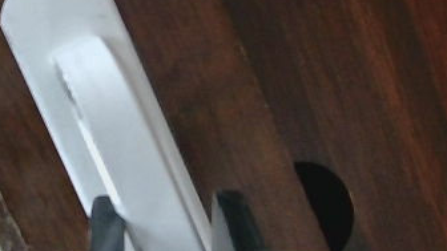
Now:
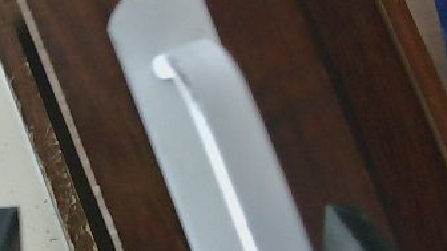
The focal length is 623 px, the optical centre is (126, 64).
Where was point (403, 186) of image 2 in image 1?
out of view
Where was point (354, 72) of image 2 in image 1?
out of view
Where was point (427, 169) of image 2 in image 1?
out of view
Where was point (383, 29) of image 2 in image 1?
out of view
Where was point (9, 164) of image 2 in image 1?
out of view
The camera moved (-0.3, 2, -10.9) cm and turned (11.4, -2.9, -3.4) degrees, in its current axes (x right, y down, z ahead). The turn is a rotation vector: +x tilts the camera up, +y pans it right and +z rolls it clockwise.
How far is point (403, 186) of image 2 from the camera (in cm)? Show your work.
In image 1: out of view, so can't triangulate
Depth by eye ≈ 31.2 cm
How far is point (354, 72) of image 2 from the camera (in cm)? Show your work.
In image 1: out of view, so can't triangulate
Depth by eye ≈ 31.8 cm
